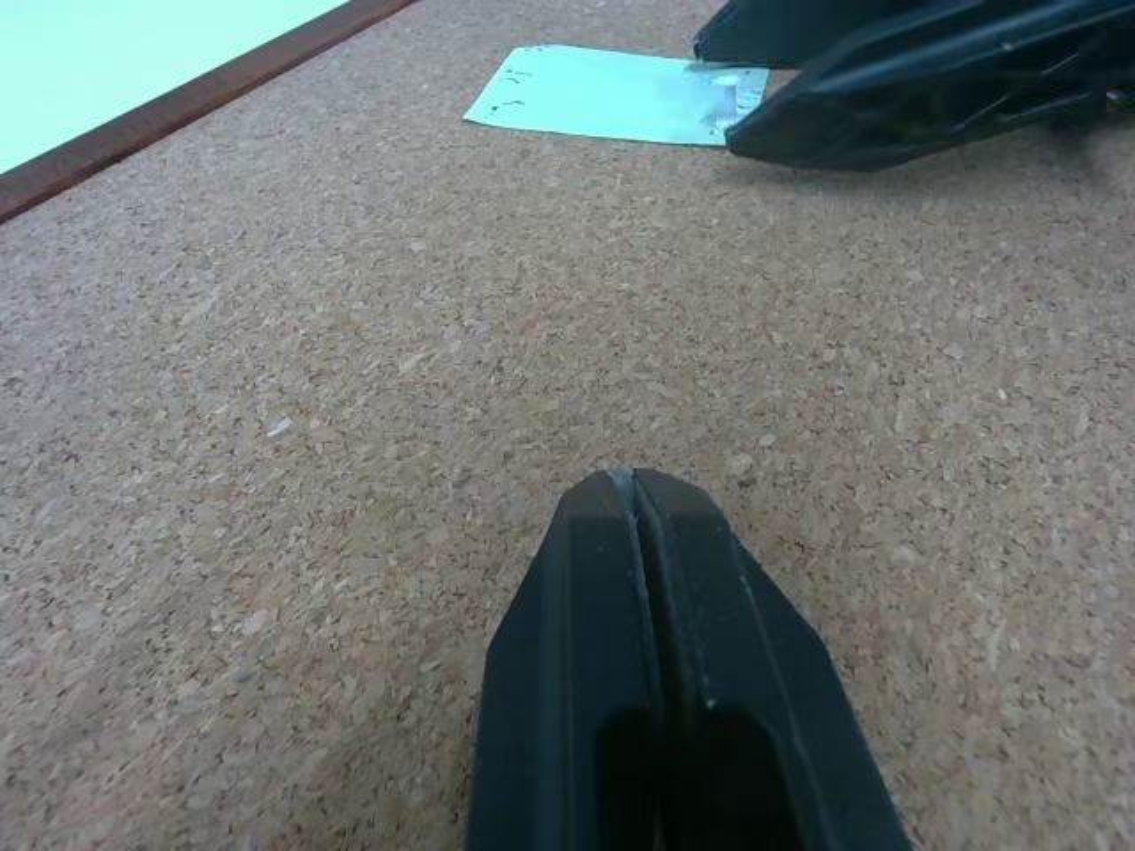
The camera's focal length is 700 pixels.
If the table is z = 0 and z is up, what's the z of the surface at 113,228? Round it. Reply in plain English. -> It's 0.00 m up.
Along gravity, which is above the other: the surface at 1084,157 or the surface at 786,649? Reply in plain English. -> It's the surface at 786,649.
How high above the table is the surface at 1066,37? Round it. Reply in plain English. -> It's 0.03 m up.
